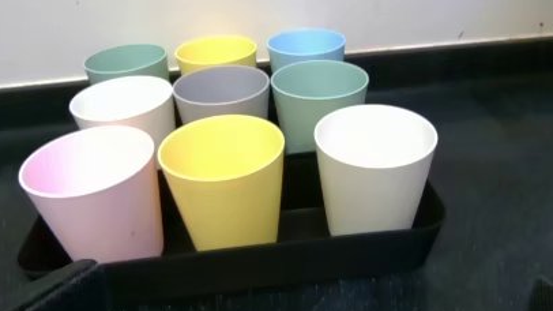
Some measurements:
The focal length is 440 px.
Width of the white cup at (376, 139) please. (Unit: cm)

6.3 cm.

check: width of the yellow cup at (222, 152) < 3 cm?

Nope.

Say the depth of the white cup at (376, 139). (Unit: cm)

29.5 cm.

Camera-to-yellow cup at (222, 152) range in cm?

29.6 cm.

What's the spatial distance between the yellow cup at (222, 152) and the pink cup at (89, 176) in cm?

8.6 cm.

